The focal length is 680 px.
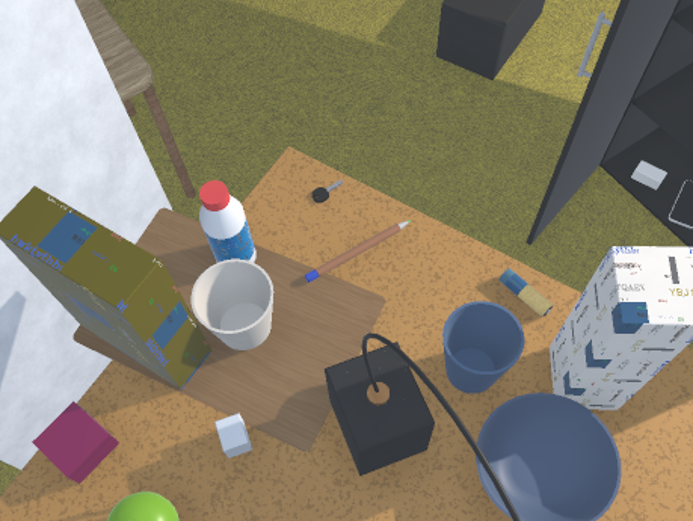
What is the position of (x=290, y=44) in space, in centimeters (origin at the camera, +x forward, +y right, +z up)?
(226.5, -18.3, 68.4)

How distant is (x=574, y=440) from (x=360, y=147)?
1.465 metres

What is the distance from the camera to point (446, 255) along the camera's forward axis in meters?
0.817

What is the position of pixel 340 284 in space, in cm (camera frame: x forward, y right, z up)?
(80.2, -0.8, -3.0)

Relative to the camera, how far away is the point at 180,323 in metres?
0.670

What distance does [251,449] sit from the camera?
0.701 metres

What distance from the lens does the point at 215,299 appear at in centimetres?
75.9

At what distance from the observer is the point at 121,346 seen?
0.736m

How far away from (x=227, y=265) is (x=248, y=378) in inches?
5.05

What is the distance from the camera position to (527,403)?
688 millimetres

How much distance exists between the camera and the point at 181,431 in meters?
0.718

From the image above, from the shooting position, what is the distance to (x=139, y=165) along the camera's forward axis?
1.236 metres

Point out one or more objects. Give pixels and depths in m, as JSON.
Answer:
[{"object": "pen", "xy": [355, 251], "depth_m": 0.813}, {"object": "battery", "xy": [526, 292], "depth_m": 0.770}, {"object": "box", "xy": [106, 284], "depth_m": 0.577}, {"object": "bowl", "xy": [550, 462], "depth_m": 0.685}]
